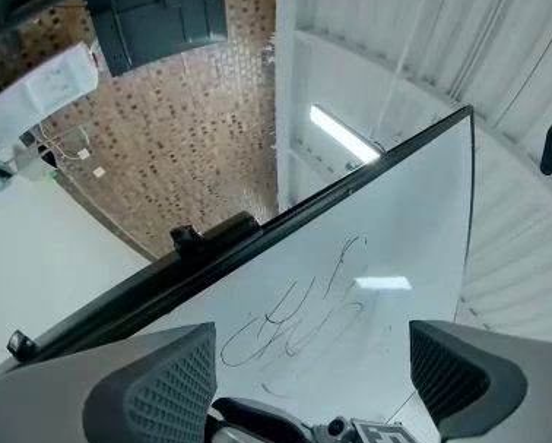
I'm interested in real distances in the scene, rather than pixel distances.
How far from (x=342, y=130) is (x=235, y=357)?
201.1 cm

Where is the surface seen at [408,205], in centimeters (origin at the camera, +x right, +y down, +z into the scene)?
(20.8, -2.5, 30.8)

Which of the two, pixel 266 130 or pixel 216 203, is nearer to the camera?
pixel 266 130

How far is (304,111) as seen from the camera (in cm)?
283.2

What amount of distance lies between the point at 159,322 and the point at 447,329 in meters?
0.214

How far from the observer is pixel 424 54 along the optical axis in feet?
3.811

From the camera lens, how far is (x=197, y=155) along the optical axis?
252.9 cm

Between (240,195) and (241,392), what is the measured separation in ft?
11.041

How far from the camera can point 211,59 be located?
1.762m

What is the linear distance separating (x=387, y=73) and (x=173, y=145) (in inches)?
85.17

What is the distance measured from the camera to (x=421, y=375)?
0.062 metres

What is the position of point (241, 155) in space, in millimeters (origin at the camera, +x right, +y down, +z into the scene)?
(-480, -888, 2952)

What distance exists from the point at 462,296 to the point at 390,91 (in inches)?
96.07

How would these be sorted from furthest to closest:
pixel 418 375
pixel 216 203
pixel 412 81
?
pixel 216 203
pixel 412 81
pixel 418 375

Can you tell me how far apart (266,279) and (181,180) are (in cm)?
272.5

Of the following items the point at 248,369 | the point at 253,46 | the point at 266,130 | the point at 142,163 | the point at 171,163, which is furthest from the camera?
the point at 266,130

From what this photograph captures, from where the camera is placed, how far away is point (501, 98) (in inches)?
33.74

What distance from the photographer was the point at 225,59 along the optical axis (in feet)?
6.023

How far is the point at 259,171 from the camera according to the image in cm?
341.1

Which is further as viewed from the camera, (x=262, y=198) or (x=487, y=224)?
(x=262, y=198)

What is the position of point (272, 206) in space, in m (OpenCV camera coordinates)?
(-0.077, -0.290, 4.394)

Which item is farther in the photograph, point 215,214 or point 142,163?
point 215,214

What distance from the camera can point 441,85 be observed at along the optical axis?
3.891 ft
